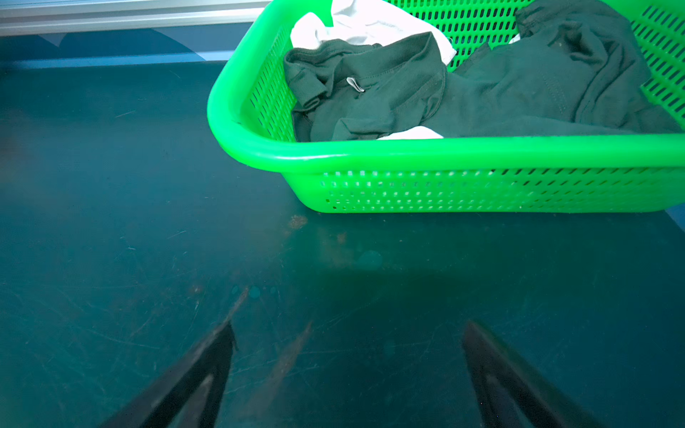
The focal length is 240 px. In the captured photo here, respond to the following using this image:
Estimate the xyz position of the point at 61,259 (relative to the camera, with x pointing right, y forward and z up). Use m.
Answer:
(-0.227, 0.193, -0.045)

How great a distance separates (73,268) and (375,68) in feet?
0.97

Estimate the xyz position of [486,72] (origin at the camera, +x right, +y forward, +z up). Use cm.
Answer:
(14.1, 23.7, 11.8)

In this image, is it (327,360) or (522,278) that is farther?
(522,278)

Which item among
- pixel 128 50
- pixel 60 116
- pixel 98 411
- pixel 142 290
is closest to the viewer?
pixel 98 411

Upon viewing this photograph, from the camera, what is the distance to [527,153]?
10.8 centimetres

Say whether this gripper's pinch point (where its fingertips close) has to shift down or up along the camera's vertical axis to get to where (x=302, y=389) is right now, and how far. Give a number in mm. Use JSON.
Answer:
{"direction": "down", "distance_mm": 51}

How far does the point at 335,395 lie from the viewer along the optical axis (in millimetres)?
135

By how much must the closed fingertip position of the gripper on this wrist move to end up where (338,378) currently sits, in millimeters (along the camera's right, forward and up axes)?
(-2, 45, -46)

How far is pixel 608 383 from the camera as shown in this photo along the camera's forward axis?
0.433 feet

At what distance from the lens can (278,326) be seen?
15.7cm

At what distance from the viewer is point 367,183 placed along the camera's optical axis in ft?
0.51

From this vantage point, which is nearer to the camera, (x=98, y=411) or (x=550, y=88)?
(x=98, y=411)

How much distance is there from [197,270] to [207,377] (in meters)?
0.12

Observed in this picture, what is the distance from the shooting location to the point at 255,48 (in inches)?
7.00

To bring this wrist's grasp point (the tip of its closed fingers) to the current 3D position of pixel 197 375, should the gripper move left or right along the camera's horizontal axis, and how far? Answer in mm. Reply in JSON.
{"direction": "left", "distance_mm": 45}

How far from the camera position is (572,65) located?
0.20m

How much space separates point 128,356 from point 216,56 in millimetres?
394

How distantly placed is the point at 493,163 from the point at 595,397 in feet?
0.44

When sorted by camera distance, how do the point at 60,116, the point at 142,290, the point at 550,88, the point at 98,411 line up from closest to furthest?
the point at 98,411 < the point at 142,290 < the point at 550,88 < the point at 60,116

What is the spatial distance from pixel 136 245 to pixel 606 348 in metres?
0.33

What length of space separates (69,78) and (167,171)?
1.063ft

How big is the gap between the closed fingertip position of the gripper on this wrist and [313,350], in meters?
0.07

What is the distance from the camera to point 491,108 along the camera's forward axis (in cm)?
20.9

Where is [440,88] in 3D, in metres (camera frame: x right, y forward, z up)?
(0.085, 0.213, 0.093)

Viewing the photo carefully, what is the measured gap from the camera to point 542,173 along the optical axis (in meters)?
0.14
